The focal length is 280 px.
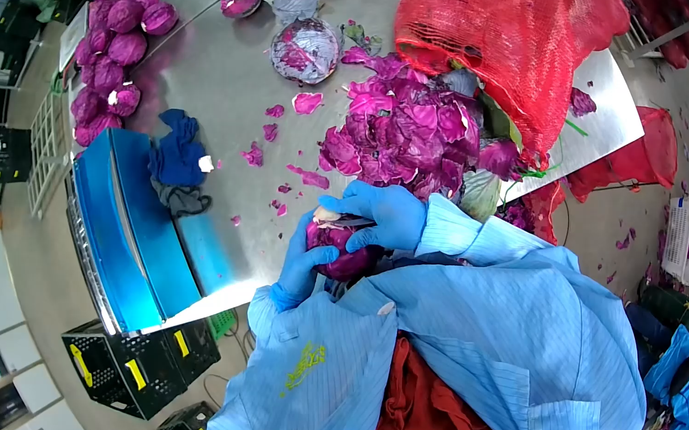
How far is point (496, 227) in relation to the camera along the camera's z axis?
33.4cm

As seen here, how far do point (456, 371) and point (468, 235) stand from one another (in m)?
0.192

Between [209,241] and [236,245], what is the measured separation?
0.255 ft

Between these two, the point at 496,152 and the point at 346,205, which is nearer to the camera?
the point at 346,205

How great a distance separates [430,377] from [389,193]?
0.216m

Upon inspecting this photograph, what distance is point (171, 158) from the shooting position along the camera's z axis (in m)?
0.586

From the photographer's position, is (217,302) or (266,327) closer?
(266,327)

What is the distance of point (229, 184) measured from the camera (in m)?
0.598

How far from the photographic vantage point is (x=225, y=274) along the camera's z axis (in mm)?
621

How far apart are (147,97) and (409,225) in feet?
2.659

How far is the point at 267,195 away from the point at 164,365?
0.917 meters

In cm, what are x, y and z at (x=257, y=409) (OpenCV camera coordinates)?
(-8.0, 18.5, 21.5)

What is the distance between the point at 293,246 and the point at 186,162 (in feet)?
1.272

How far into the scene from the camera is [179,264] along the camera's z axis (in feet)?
2.003

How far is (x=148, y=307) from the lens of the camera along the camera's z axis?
477mm

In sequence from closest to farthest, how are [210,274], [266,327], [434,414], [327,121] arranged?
[434,414] → [266,327] → [327,121] → [210,274]

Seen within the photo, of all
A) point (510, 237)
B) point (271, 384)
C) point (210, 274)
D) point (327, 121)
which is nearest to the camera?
point (271, 384)

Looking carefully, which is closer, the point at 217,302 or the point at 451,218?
the point at 451,218

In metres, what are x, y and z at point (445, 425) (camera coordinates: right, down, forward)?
(0.073, 0.141, 0.145)

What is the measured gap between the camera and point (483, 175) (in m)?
0.518

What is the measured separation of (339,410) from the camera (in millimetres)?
177

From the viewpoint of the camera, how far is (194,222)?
625 mm

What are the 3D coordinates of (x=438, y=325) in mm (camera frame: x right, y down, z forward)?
(82, 94, 223)
